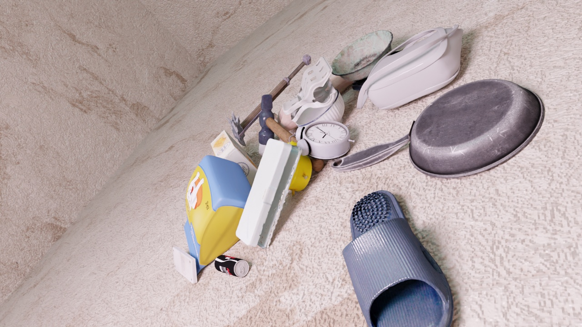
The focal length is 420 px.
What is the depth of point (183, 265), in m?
0.888
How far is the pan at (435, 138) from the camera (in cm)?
65.4
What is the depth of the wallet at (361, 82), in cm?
95.0
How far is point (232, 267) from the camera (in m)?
0.748
